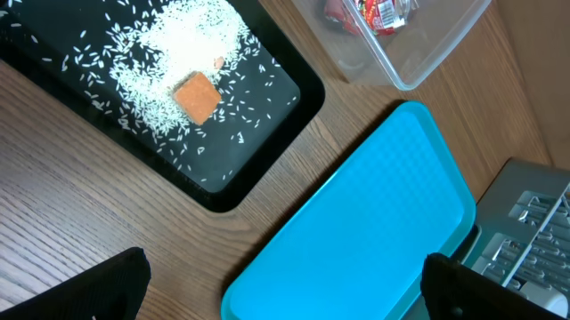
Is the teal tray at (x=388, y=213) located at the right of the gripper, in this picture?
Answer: Yes.
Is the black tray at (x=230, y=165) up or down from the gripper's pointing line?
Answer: Move the gripper down.
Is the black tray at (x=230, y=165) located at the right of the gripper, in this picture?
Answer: No.
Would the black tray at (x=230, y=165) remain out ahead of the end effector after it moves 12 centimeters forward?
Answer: Yes.
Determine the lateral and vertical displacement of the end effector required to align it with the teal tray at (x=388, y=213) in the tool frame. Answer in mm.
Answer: Move 161 millimeters right and 202 millimeters down.
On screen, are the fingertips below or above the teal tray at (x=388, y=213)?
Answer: The fingertips appear below the teal tray at (x=388, y=213) in the picture.
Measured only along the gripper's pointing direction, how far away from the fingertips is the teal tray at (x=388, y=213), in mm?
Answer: Still 300 millimeters.
